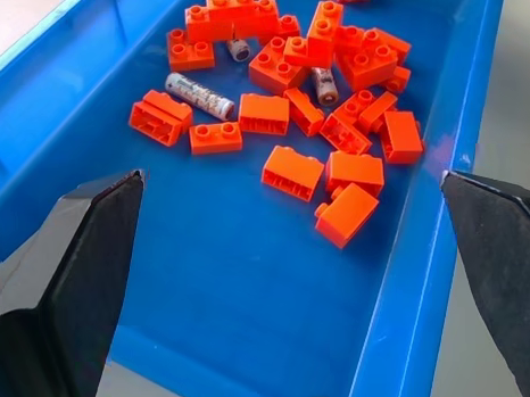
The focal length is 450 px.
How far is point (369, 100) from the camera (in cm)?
27.3
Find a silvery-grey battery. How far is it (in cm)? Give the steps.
Pixel: (184, 88)
Endpoints: (166, 78), (232, 113)
Size in the image = sqrt((232 - 166)^2 + (113 - 78)^2) = 75 px
Real size: about 4.6 cm
Depth = focal length * real size / size in the image = 450 * 4.6 / 75 = 27.6 cm
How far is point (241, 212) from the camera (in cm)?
23.8
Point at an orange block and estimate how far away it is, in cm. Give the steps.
Pixel: (291, 172)
Endpoints: (267, 161), (317, 183)
Size in the image = sqrt((317 - 267)^2 + (183 - 161)^2) = 55 px
Real size: about 2.9 cm
Depth = focal length * real size / size in the image = 450 * 2.9 / 55 = 23.7 cm
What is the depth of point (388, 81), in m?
0.289
